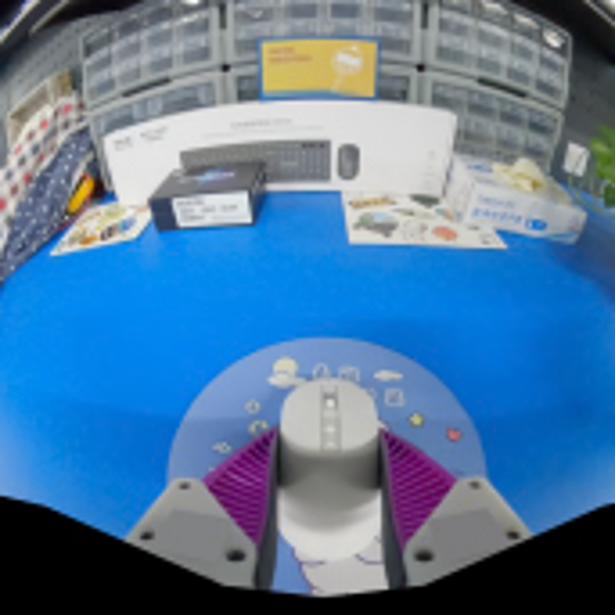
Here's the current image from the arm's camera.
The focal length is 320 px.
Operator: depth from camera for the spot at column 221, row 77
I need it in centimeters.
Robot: 36.1cm from the camera.
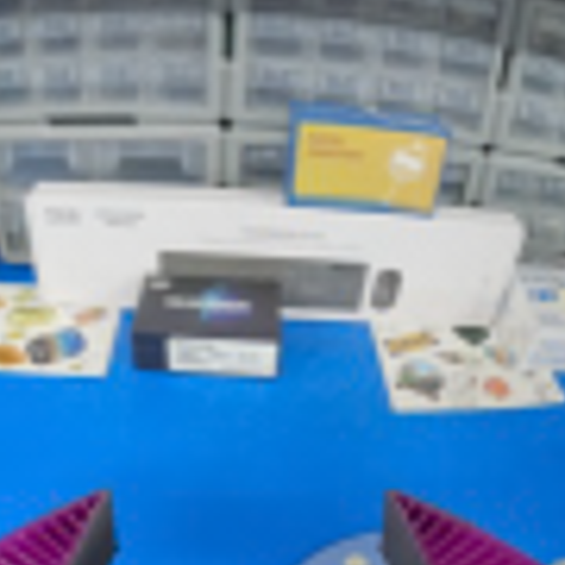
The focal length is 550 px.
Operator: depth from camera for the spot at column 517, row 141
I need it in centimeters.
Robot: 56.3cm from the camera.
